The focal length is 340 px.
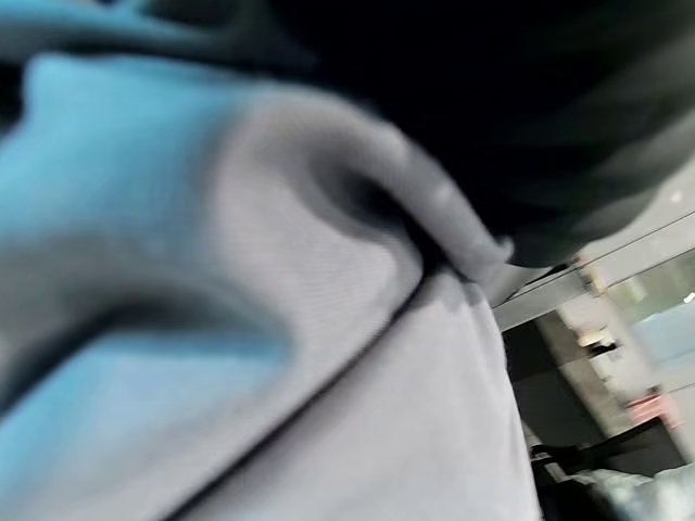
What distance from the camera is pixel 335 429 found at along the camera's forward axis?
0.178 ft

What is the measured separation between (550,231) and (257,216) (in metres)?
0.060

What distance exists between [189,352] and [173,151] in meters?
0.029

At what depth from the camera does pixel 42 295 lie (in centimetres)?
4.7

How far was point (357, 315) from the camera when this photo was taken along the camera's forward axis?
0.058 metres

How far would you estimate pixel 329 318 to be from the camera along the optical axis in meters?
0.055

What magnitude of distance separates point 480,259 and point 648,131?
1.34 inches

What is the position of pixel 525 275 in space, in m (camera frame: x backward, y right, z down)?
(-0.088, 0.044, -0.001)

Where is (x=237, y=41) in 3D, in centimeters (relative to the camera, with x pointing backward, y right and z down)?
(-5.2, -1.8, -3.7)

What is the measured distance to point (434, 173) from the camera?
0.186 feet

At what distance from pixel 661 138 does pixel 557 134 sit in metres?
0.020

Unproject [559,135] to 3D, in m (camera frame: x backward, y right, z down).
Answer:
(-0.056, 0.033, -0.024)

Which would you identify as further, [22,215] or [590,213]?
[590,213]

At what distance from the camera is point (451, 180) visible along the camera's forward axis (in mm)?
62

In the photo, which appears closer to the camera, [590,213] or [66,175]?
[66,175]

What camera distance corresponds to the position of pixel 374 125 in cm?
5.2

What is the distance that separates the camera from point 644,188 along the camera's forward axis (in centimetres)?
6.5

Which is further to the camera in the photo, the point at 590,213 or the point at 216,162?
the point at 590,213

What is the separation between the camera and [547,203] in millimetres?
66

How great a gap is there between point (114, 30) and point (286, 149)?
0.106 feet
